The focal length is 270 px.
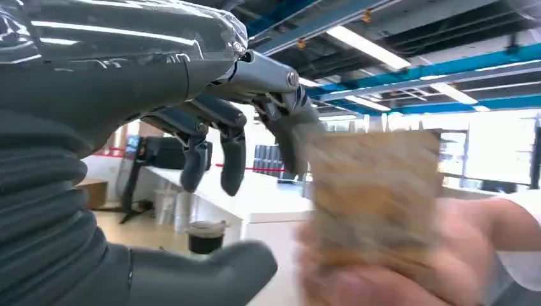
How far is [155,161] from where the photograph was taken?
95.6cm

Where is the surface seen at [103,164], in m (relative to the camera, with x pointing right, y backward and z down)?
(-0.890, -1.410, 0.054)

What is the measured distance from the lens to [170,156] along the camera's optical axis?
0.96 meters

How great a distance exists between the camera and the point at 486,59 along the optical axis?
343.4 centimetres

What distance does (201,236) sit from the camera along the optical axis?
63.8 centimetres

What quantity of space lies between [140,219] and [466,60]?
429.2 centimetres

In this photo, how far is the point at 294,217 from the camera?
0.43m

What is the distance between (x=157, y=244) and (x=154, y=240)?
42 millimetres

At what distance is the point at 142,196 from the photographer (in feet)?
4.54

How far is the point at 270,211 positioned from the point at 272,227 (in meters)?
0.02

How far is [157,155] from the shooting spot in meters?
0.95

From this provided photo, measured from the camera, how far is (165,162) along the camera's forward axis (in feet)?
3.14

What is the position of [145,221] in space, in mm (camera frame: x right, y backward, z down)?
(-551, -1162, 287)

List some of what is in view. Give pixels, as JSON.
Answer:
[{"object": "card", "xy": [373, 198]}]
